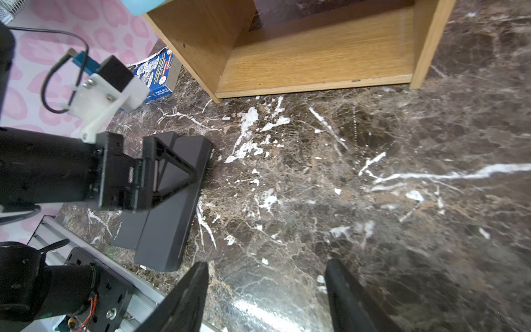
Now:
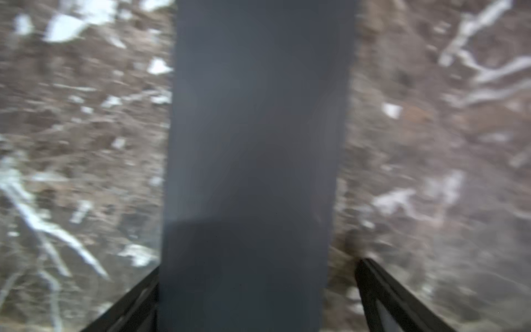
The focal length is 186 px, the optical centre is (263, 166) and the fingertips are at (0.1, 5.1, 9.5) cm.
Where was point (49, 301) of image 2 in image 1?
[193, 255]
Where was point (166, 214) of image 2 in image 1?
[244, 224]
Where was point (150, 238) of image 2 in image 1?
[236, 233]
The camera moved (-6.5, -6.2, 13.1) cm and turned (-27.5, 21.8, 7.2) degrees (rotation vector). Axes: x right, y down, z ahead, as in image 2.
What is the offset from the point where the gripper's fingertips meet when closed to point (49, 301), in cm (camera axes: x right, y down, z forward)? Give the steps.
In image 1: (193, 255)
Lens distortion: small
Corrected for the turn = (193, 255) rotated by (27.5, -21.8, -7.2) degrees = (118, 181)
Parallax in y = 181 - 301 = -120 px
Pixels from centre = 181 - 166 = 15 px
Depth = (focal length · move down - pixels from centre · move ahead) / parallax = (186 · (-6.2) - 15 · 13.1) / (-120) = (-1153.2 - 196.5) / (-120) = -1349.7 / (-120) = 11.2 cm
Right of the camera ≈ -12.9 cm
Down from the camera ≈ 7.6 cm
From the fingertips = (right, down, depth) - fingertips = (-12.9, 7.6, 11.2) - (0.1, 5.1, 9.5) = (-13.0, 2.5, 1.7) cm
Is that point where the fingertips would close? no
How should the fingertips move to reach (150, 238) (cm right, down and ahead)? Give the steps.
In image 1: (236, 233)
Lens distortion: small
Corrected for the turn = (236, 233) rotated by (27.5, -21.8, -7.2) degrees = (162, 150)
Parallax in y = 150 - 238 = -88 px
Pixels from centre = 150 - 166 = -16 px
Depth = (focal length · move down - pixels from centre · move ahead) / parallax = (186 · (-6.2) - (-16) · 13.1) / (-88) = (-1153.2 - (-209.6)) / (-88) = -943.6 / (-88) = 10.7 cm
Right of the camera ≈ -6.5 cm
Down from the camera ≈ 3.9 cm
From the fingertips = (right, down, depth) - fingertips = (-6.5, 3.9, 10.7) - (0.1, 5.1, 9.5) = (-6.6, -1.2, 1.2) cm
Is that point where the fingertips would close? no
